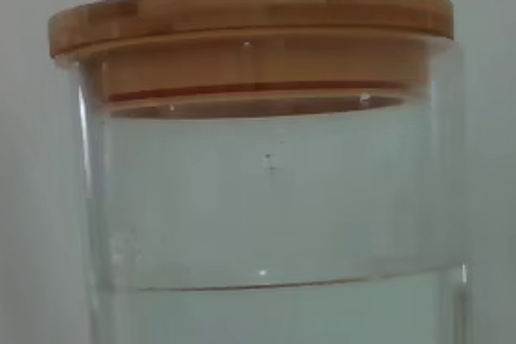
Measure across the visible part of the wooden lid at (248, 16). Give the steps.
True span ≈ 14.3 cm
Edges: (51, 27), (450, 6)
Apparent span = √((450 − 51)² + (27 − 6)²) = 400 px
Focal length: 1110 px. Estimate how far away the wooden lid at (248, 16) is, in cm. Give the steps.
Depth = focal length × true span / apparent span = 1110 × 14.3 / 400 = 39.7 cm
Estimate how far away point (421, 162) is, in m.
0.406
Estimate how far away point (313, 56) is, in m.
0.373
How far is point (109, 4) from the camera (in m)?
0.375
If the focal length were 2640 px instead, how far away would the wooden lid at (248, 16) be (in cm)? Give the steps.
Depth = focal length × true span / apparent span = 2640 × 14.3 / 400 = 94.4 cm
